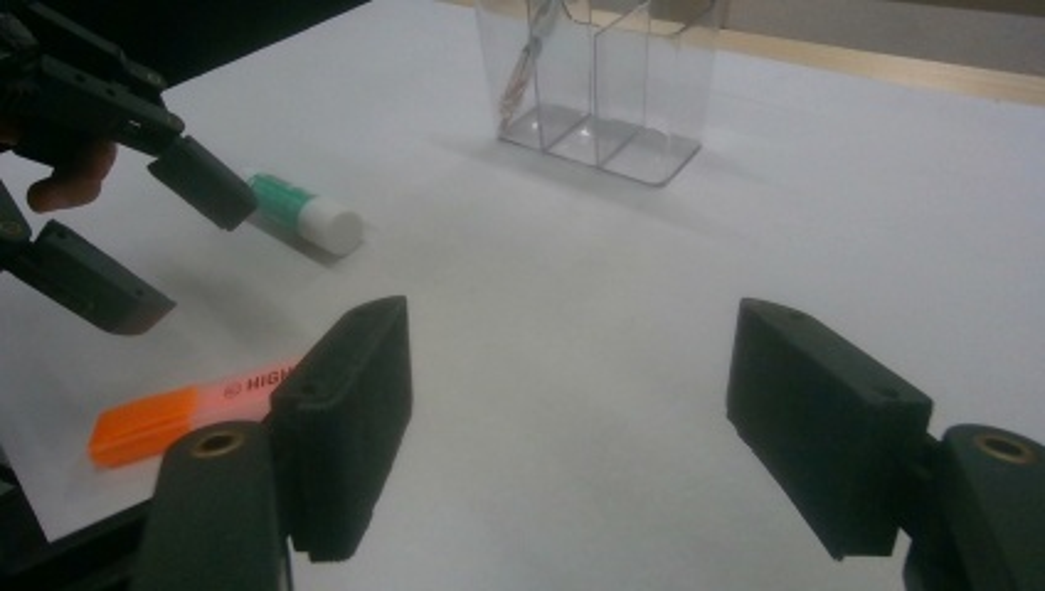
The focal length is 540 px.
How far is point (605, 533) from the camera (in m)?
0.178
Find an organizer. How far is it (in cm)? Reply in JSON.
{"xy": [600, 65], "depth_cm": 27.9}
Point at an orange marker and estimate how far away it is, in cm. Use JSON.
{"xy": [139, 427], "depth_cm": 21.1}
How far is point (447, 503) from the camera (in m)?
0.191
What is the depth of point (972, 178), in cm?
28.7
